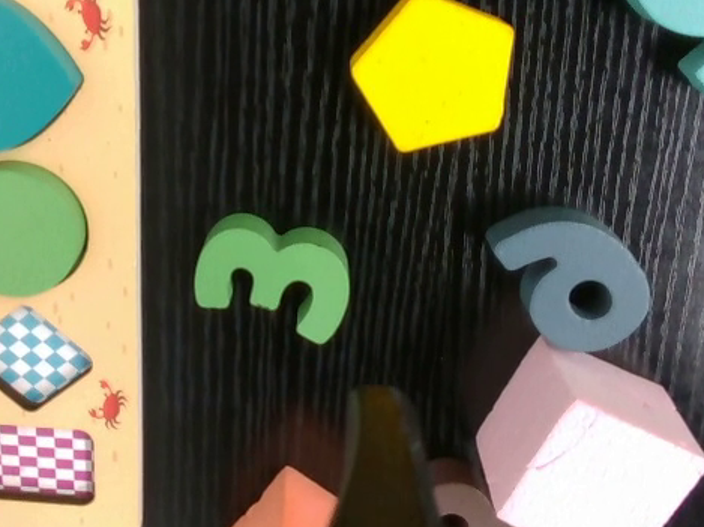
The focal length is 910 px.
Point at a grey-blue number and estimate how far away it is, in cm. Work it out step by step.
Location: (574, 284)
Endpoints: (537, 209), (615, 344)
Size in the image = √((615 - 537)² + (344 - 209)²) = 156 px
Real size ≈ 3.6 cm
Depth = focal length · real size / size in the image = 910 · 3.6 / 156 = 21.0 cm
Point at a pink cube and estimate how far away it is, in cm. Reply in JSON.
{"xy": [589, 449], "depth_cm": 20.1}
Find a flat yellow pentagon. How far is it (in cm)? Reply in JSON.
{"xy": [434, 66], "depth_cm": 19.8}
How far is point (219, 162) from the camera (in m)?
0.22
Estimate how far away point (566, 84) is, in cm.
20.6
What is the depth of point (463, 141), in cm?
21.2
